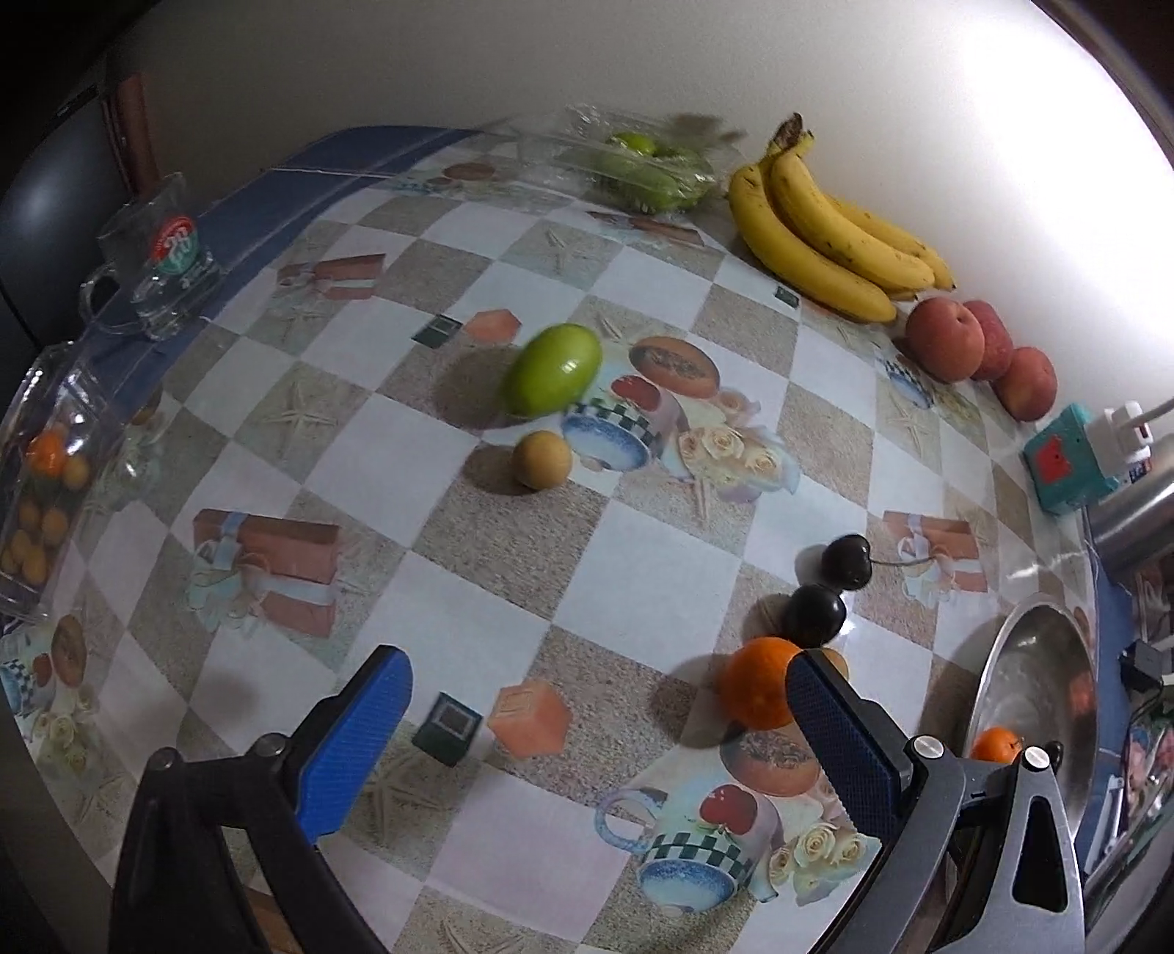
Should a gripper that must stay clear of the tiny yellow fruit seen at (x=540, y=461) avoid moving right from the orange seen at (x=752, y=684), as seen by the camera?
no

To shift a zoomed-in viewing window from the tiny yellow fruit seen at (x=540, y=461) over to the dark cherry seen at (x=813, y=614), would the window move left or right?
right

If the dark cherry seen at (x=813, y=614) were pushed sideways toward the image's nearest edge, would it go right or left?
right

